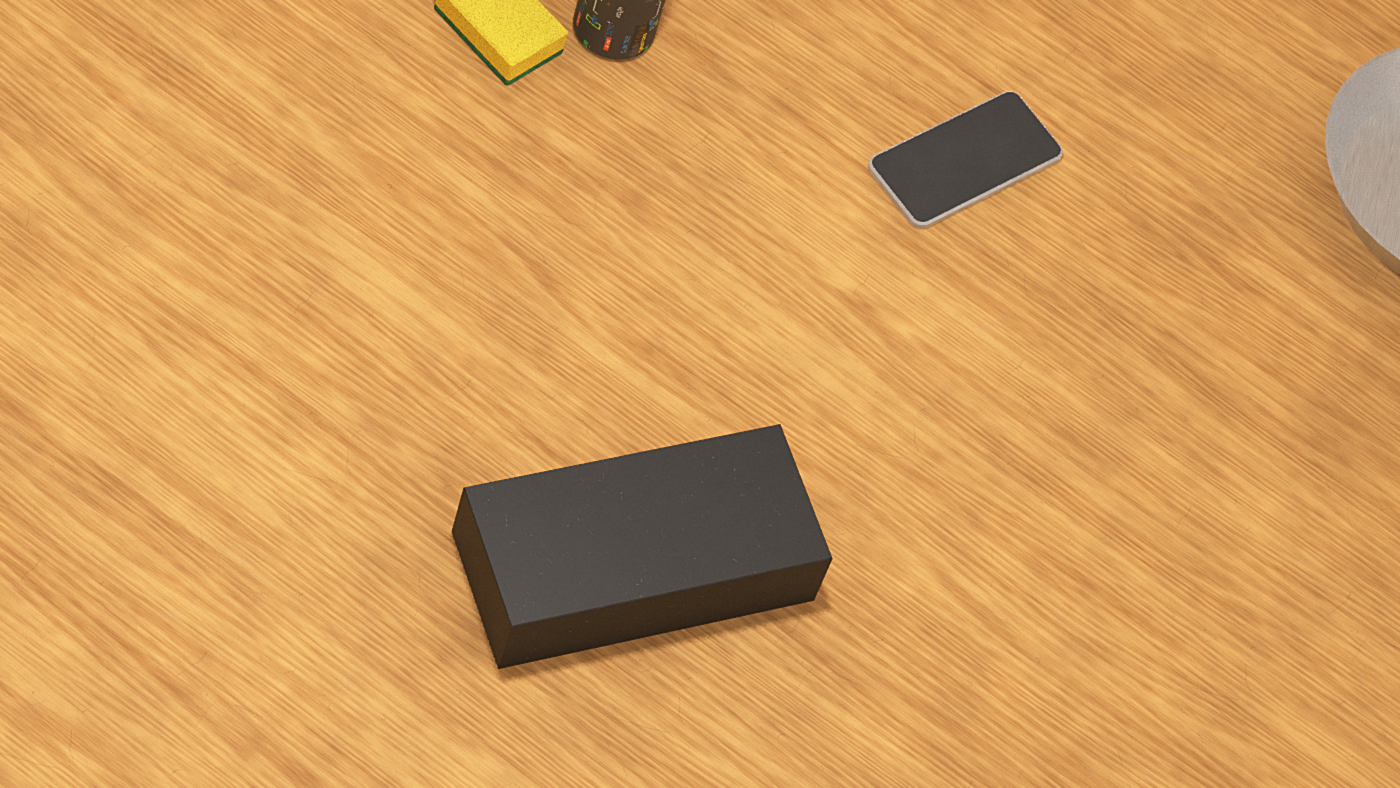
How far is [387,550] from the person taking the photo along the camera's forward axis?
283.4 centimetres

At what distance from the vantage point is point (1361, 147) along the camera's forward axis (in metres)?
3.189

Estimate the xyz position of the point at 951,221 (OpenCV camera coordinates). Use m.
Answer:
(0.196, -0.135, 3.080)

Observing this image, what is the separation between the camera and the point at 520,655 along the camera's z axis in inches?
109.92

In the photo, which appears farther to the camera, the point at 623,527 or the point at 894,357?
the point at 894,357

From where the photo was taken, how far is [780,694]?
2833 mm

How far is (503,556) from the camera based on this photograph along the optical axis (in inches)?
109.20

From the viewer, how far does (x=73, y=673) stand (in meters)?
2.737

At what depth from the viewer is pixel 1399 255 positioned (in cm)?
313.9

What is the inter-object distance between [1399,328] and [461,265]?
74.5cm

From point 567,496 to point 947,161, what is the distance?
0.483 metres

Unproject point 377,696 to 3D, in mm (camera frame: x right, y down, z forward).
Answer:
(-227, 213, 2772)

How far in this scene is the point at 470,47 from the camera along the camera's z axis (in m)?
3.078

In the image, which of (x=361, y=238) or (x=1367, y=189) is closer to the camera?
(x=361, y=238)

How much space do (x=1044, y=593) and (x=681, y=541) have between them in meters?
0.294

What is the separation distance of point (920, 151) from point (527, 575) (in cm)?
54.5
